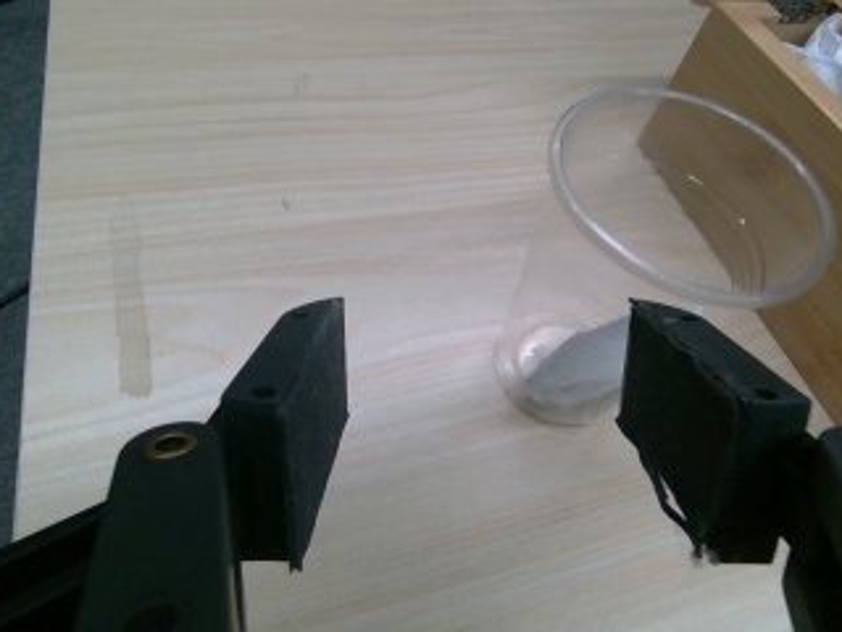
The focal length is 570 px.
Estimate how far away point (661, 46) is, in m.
0.357
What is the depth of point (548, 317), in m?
0.157
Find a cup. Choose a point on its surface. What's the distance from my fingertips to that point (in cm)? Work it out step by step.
Where the fingertips would meet: at (488, 354), depth ~ 11.4 cm
Cup: at (688, 217), depth ~ 17.2 cm
Forward = object depth - fingertip depth = 17.2 - 11.4 = 5.8 cm
Right of the fingertips ~ 6.5 cm
Down from the fingertips ~ -3.7 cm
Total distance = sqrt(forward**2 + right**2 + down**2) = sqrt(5.8**2 + 6.5**2 + (-3.7)**2) = 9.5 cm
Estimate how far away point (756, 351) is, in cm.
23.2
